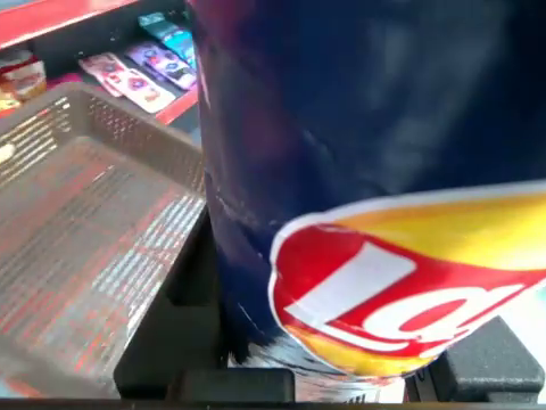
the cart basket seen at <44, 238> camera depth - 18.6 in.
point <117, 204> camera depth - 21.2 in.
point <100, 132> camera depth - 22.1 in.
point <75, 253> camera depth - 18.8 in.
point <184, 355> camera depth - 2.9 in.
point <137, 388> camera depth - 2.8 in.
